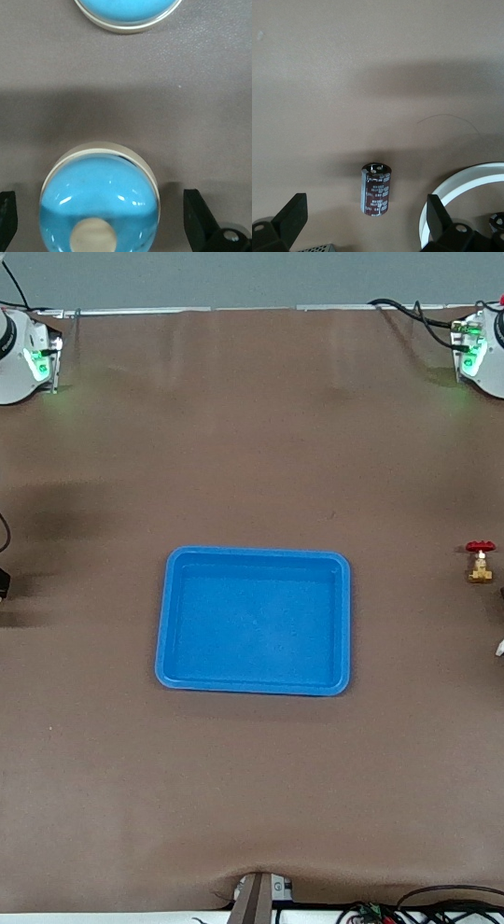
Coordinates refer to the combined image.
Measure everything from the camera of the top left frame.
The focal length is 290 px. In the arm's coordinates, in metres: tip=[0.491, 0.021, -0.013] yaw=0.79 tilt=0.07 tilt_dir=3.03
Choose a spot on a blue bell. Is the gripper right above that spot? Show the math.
Blue bell: at (100, 209)
Going straight down, the gripper lands at: (99, 195)
Error right in the image ≈ 0.005 m
Error up in the image ≈ 0.012 m, after correcting for the viewing angle (in raw pixels, the point is below the landing spot)
Image right, in the arm's axes = (cos(yaw), sin(yaw)) = (cos(0.79), sin(0.79)) = (0.704, 0.710)
Image up, in the arm's axes = (-sin(yaw), cos(yaw)) = (-0.710, 0.704)
Move = error right × image right + error up × image up = 0.005 × (0.704, 0.710) + 0.012 × (-0.710, 0.704) = (-0.005, 0.012) m
Target = tip + move = (0.491, 0.021) + (-0.005, 0.012) = (0.486, 0.033) m
Length of the move = √((-0.005)² + 0.012²) = 0.013 m
Lined up (within 0.02 m)? 0.013 < 0.02, so yes
